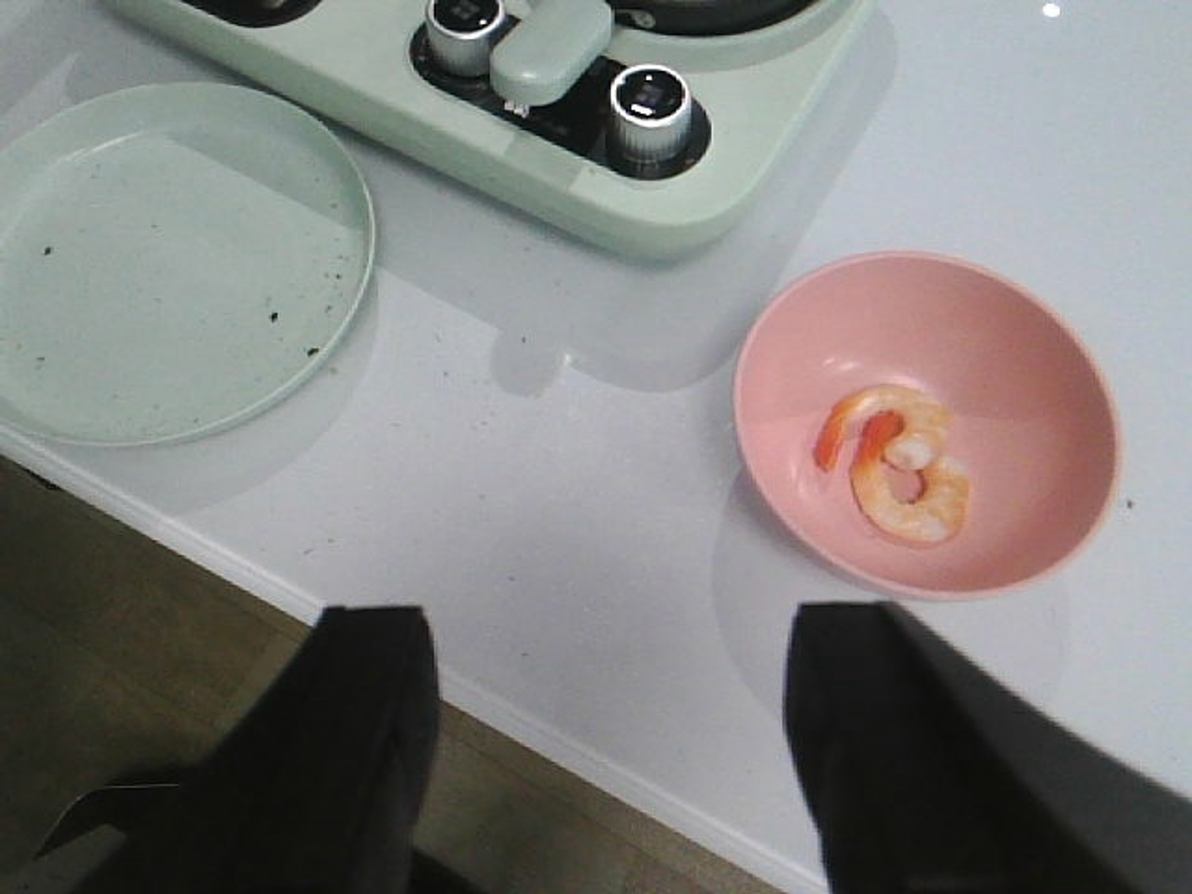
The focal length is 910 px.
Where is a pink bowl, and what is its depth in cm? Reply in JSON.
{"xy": [937, 325], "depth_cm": 36.6}
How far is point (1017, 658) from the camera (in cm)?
34.6
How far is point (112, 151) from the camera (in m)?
0.433
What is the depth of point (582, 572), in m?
0.356
